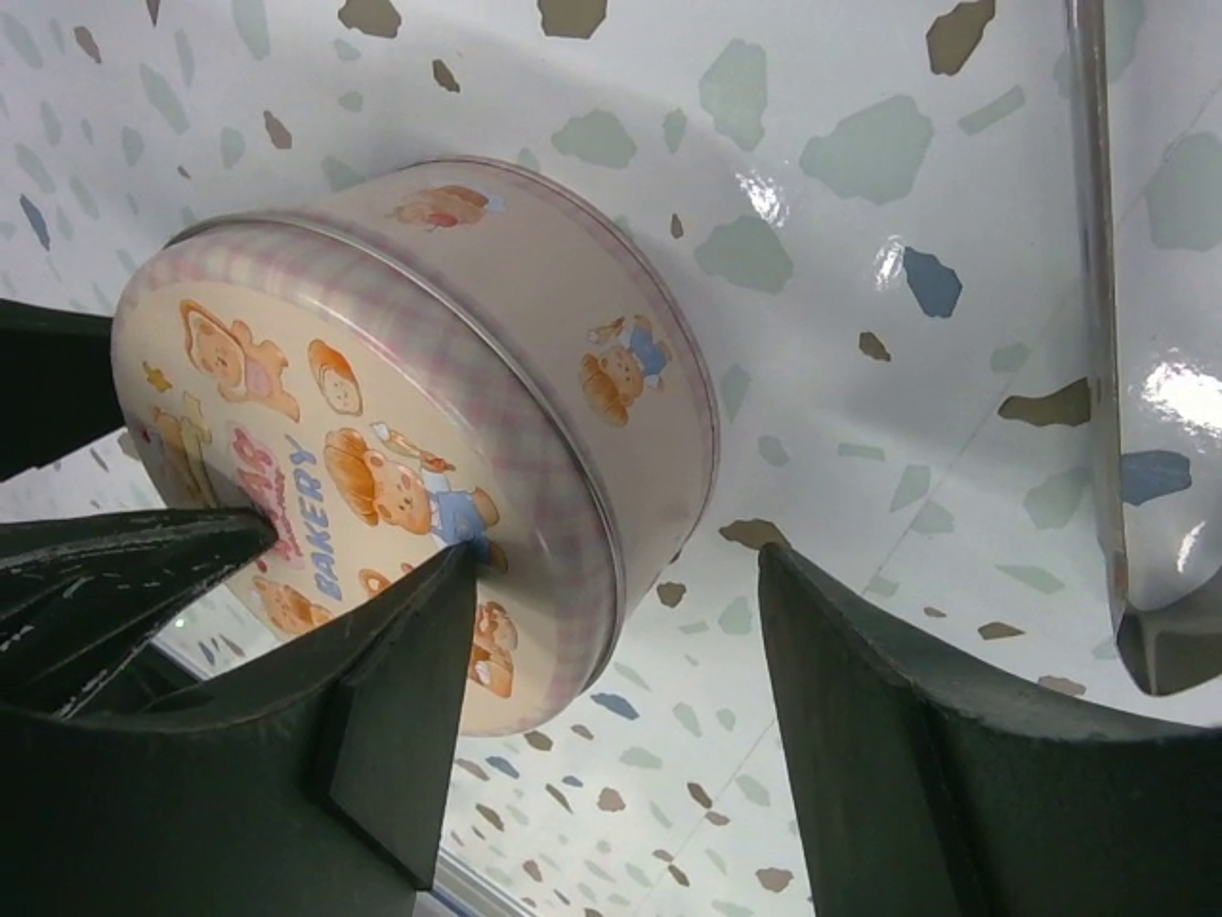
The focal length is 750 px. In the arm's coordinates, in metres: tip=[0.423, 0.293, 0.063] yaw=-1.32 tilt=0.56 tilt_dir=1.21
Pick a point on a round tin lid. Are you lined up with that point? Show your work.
Round tin lid: pixel (294, 381)
Spot straight below the gripper: (619, 560)
Gap right in the image ≈ -0.061 m
Gap up in the image ≈ 0.033 m
Image right, in the arm's axes = (cos(yaw), sin(yaw)) = (cos(-1.32), sin(-1.32)) = (0.248, -0.969)
Image up, in the arm's axes = (-sin(yaw), cos(yaw)) = (0.969, 0.248)
Move = gap right × image right + gap up × image up = -0.061 × (0.248, -0.969) + 0.033 × (0.969, 0.248) = (0.017, 0.067) m
Goal = tip + move = (0.423, 0.293) + (0.017, 0.067) = (0.440, 0.360) m
Distance to move = √(0.017² + 0.067²) = 0.069 m
Lined up (within 0.02 m)? 0.069 ≥ 0.02, so no
